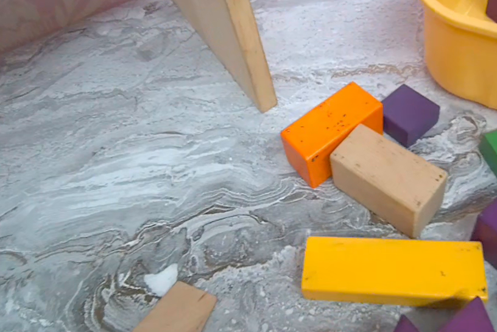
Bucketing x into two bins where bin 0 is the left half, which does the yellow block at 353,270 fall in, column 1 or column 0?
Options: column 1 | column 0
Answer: column 1
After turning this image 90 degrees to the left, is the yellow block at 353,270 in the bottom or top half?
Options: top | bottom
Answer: top
